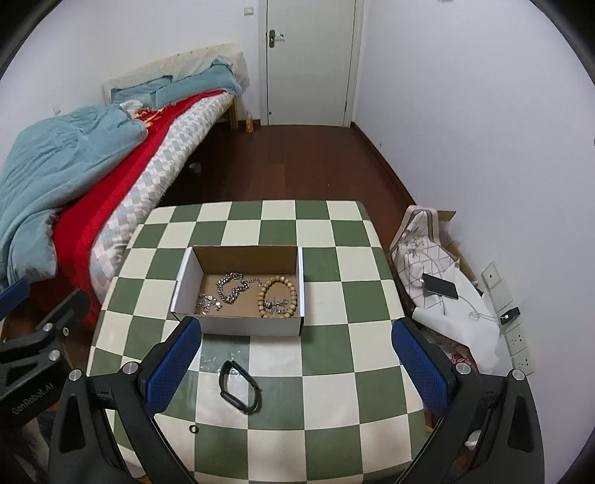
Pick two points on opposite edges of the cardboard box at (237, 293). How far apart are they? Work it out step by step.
Actual size: about 13.5 cm
Edge pixels: (237, 335), (238, 246)
Size in the image = sqrt((238 - 237)^2 + (335 - 246)^2) = 89 px
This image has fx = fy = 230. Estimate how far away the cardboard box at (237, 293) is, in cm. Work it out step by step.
Depth = focal length * actual size / size in the image = 230 * 13.5 / 89 = 34.9 cm
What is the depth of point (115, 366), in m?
0.258
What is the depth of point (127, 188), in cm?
53.1
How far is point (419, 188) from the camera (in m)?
1.105
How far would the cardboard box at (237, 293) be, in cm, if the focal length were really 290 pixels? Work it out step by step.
Depth = focal length * actual size / size in the image = 290 * 13.5 / 89 = 44.0 cm
